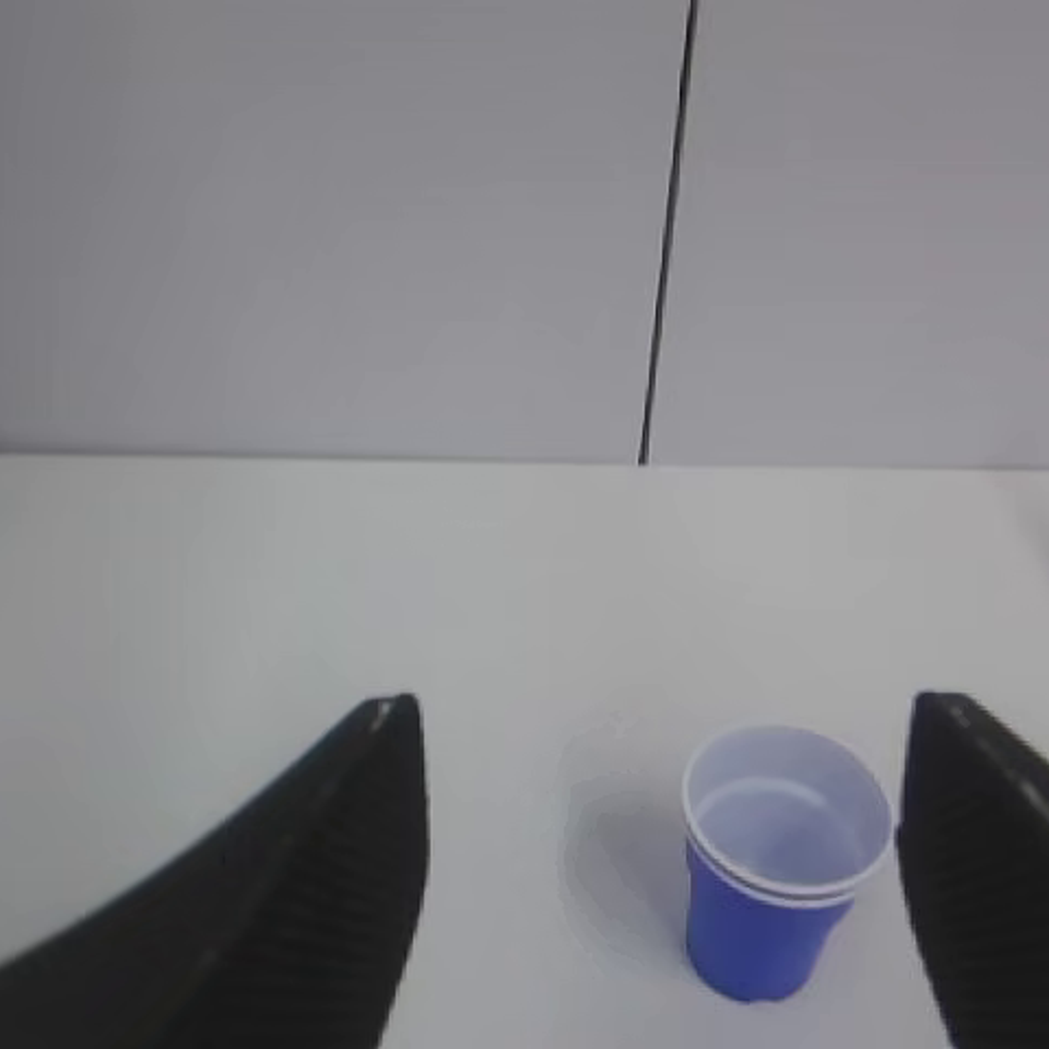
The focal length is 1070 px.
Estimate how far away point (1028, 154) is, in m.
0.58
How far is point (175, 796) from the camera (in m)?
0.45
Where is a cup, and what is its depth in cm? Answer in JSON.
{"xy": [779, 892], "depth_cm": 33.7}
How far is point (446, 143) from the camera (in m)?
0.56
